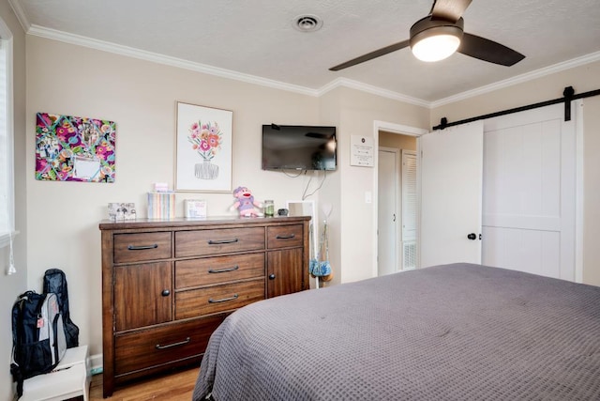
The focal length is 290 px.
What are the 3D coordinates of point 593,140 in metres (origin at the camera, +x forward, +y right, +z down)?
(2.47, 2.48, -0.51)

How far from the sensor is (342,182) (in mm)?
3016

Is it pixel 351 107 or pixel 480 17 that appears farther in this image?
pixel 351 107

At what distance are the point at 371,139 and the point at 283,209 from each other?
4.11 ft

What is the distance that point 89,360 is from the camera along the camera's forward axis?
2.17 meters

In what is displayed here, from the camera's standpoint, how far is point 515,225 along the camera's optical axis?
9.65ft

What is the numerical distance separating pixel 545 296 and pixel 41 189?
3.12 metres

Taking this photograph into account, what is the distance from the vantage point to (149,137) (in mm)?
2428

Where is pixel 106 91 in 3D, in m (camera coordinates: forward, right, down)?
(2.27, -1.50, -0.84)

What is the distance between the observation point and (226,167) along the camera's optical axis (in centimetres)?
275

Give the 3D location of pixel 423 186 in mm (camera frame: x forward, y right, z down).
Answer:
(3645, 1530, -175)

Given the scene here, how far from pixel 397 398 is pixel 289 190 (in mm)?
2560

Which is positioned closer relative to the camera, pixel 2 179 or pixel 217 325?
pixel 2 179

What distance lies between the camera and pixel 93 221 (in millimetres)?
2217

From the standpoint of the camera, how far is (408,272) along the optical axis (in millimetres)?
1854

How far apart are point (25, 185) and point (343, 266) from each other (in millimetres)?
2639

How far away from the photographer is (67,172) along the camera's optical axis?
2133 mm

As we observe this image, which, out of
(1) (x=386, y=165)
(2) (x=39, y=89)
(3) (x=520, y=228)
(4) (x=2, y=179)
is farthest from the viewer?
(1) (x=386, y=165)

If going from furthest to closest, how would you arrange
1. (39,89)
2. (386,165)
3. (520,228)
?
1. (386,165)
2. (520,228)
3. (39,89)

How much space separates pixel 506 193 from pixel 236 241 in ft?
8.99

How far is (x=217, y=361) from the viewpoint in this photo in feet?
3.83

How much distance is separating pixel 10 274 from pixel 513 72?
4.22m

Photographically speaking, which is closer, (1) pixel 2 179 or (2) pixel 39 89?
(1) pixel 2 179
